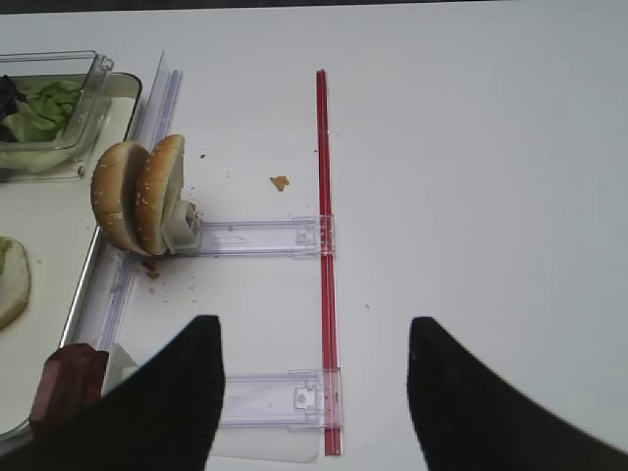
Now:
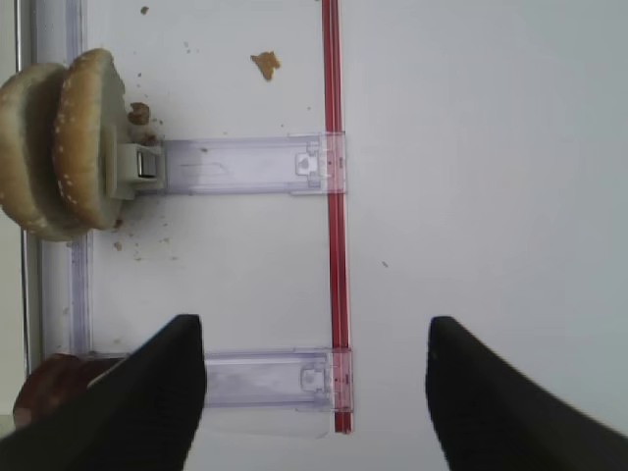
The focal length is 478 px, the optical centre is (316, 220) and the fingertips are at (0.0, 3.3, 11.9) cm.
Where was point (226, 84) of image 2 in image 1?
[251, 193]
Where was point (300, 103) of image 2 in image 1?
[302, 203]
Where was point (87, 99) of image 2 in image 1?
[165, 158]
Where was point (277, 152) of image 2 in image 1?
[283, 229]
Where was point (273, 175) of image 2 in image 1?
[279, 242]
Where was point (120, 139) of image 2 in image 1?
[177, 198]
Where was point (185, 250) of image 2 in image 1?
[206, 295]
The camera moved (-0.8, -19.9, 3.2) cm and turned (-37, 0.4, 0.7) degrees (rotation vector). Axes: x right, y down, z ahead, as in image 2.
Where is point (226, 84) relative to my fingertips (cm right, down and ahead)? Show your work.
Same point in image 1: (251, 193)
Lens distortion: small
Without the rotation = (251, 193) rotated by (37, -0.4, -0.7) degrees = (224, -183)
Parallax in y = -183 - 84 = -267 px
Pixels from centre = -183 - 220 = -403 px
Depth = (focal length * move down - pixels from centre * move ahead) / parallax = (478 * (-19.9) - (-403) * 3.2) / (-267) = (-9512.2 - (-1289.6)) / (-267) = -8222.6 / (-267) = 30.8 cm
Right of the camera = (x - centre x) * depth / focal length = (226 - 316) * 30.8 / 478 = -5.8 cm
Down from the camera = (y - centre y) * depth / focal length = (84 - 220) * 30.8 / 478 = -8.8 cm
Offset = (right, down, depth) - fingertips = (-5.8, -8.8, 30.8) - (0.0, 3.3, 11.9) = (-5.8, -12.1, 18.9) cm
Is that point where the fingertips would close? no
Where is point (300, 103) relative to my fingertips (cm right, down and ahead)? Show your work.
Same point in image 1: (302, 203)
Lens distortion: small
Without the rotation = (302, 203) rotated by (37, -0.4, -0.7) degrees = (291, -167)
Parallax in y = -167 - 103 = -270 px
Pixels from centre = -167 - 220 = -387 px
Depth = (focal length * move down - pixels from centre * move ahead) / parallax = (478 * (-19.9) - (-387) * 3.2) / (-270) = (-9512.2 - (-1238.4)) / (-270) = -8273.8 / (-270) = 30.6 cm
Right of the camera = (x - centre x) * depth / focal length = (300 - 316) * 30.6 / 478 = -1.0 cm
Down from the camera = (y - centre y) * depth / focal length = (103 - 220) * 30.6 / 478 = -7.5 cm
Offset = (right, down, depth) - fingertips = (-1.0, -7.5, 30.6) - (0.0, 3.3, 11.9) = (-1.0, -10.8, 18.7) cm
Is that point where the fingertips would close? no
